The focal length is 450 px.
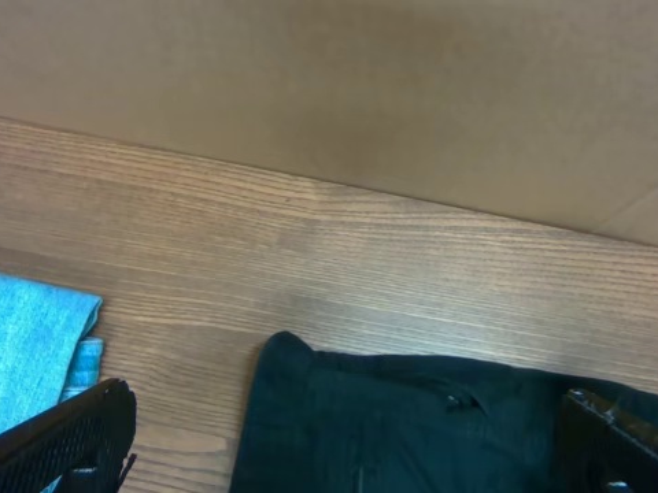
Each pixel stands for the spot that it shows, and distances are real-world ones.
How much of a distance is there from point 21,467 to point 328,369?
331mm

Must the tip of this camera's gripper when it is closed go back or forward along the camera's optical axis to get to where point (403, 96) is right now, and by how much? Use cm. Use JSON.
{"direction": "forward", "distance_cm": 23.3}

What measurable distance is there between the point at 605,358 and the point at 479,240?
15.8 cm

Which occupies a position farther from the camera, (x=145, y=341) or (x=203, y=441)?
(x=145, y=341)

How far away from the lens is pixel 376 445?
0.355 metres

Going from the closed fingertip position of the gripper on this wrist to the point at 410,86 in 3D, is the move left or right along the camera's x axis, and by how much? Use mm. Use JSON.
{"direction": "right", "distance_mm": 56}

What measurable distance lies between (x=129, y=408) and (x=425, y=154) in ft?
1.102

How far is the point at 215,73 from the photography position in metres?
0.346

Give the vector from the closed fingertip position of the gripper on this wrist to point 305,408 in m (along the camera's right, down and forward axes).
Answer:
(-0.023, 0.101, 0.275)

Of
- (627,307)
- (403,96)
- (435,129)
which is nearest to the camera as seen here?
(403,96)

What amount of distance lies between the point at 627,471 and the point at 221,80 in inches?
13.98

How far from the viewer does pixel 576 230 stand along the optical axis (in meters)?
0.449

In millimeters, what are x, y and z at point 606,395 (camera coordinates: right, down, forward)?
(250, 134, 386)

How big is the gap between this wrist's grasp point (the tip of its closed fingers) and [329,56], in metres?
0.270

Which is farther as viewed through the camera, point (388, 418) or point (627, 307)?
point (627, 307)

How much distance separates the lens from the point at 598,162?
35.0 cm

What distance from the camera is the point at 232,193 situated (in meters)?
0.450

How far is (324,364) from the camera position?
0.388m

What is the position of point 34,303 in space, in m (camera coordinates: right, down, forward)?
(-0.233, 0.045, 0.361)

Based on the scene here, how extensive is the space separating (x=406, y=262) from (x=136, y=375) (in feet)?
0.854

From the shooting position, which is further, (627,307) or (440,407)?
(627,307)

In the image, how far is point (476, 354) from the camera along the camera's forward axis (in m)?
0.398

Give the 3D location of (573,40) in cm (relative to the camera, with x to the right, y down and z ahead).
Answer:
(14.7, -12.4, 25.9)

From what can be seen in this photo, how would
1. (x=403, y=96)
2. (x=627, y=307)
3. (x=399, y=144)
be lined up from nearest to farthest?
(x=403, y=96) < (x=399, y=144) < (x=627, y=307)

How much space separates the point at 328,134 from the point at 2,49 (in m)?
0.275

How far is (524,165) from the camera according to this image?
37.2 centimetres

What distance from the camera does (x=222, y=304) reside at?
40.8 centimetres
